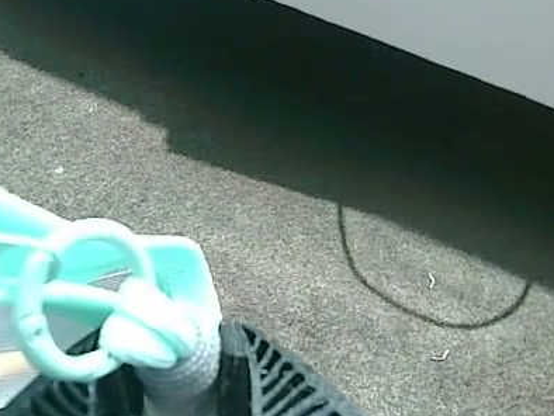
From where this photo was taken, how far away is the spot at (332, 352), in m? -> 0.272 m.
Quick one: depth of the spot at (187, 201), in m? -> 0.308 m.
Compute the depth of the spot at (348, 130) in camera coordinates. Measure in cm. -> 35.7 cm.
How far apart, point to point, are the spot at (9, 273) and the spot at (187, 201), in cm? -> 20.6 cm.
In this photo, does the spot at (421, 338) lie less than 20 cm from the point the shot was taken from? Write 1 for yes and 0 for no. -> 0
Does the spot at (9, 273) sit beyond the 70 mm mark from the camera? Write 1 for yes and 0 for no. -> 1
